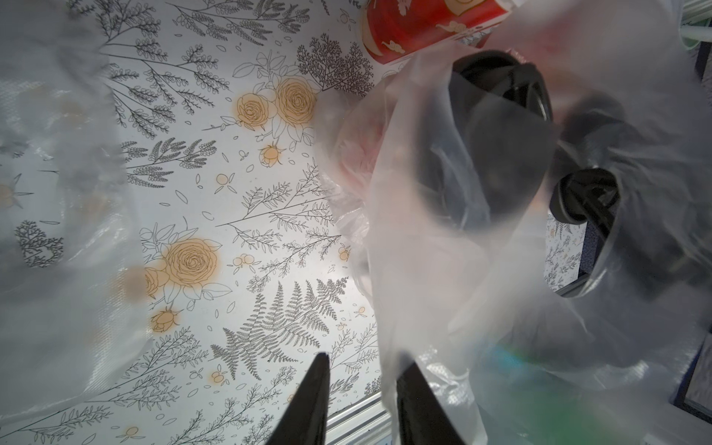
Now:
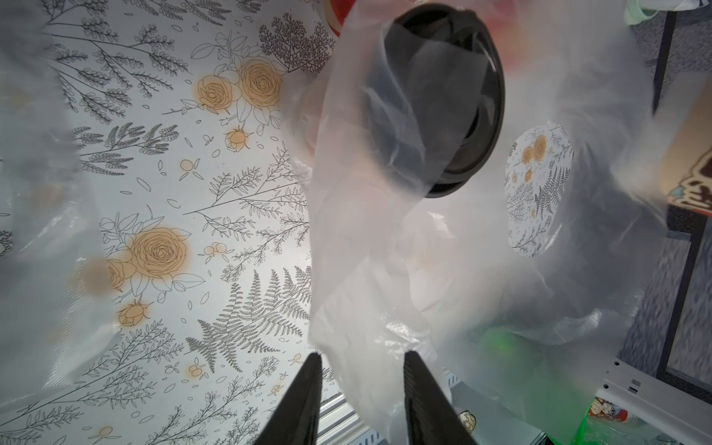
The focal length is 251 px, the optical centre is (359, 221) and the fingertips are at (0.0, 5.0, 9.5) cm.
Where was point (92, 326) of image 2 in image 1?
[129, 333]
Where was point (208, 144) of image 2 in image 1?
[243, 159]
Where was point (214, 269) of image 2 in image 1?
[241, 280]
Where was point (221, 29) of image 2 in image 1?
[262, 49]
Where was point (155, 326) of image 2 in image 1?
[183, 333]
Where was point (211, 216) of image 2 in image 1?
[242, 229]
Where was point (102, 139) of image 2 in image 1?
[147, 153]
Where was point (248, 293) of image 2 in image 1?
[271, 304]
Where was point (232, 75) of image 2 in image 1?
[269, 93]
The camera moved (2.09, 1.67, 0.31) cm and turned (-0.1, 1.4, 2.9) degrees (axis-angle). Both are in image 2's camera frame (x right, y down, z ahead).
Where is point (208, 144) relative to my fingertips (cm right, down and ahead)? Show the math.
Match in image 1: (243, 159)
Lens distortion: small
Corrected for the turn = (243, 159) rotated by (0.1, -1.4, -2.9) degrees = (232, 164)
Disparity in x = 232 − 208 = 24 px
Pixels from centre = 232 − 359 = -127 px
Depth = (focal length × move right − pixels from centre × move ahead) ÷ disparity = (251 × 2.09 − (-127) × 0.31) ÷ 24 = (524.59 − (-39.37)) ÷ 24 = 563.96 ÷ 24 = 23.5 cm
Right of the camera ≈ -14.2 cm
Down from the camera ≈ -6.8 cm
From the fingertips = (right, down, depth) − fingertips = (-14.2, -6.8, 23.5) − (0.0, 5.0, 9.5) = (-14.2, -11.8, 14.0) cm
Would closing now pinch that exact spot? no
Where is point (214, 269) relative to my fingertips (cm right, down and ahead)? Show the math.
Match in image 1: (241, 280)
Lens distortion: small
Corrected for the turn = (241, 280) rotated by (0.1, -1.4, -2.9) degrees = (237, 286)
Disparity in x = 237 − 214 = 23 px
Pixels from centre = 237 − 359 = -122 px
Depth = (focal length × move right − pixels from centre × move ahead) ÷ disparity = (251 × 2.09 − (-122) × 0.31) ÷ 23 = (524.59 − (-37.82)) ÷ 23 = 562.41 ÷ 23 = 24.5 cm
Right of the camera ≈ -14.2 cm
Down from the camera ≈ 4.5 cm
From the fingertips = (right, down, depth) − fingertips = (-14.2, 4.5, 24.5) − (0.0, 5.0, 9.5) = (-14.2, -0.5, 15.0) cm
Would closing now pinch that exact spot? no
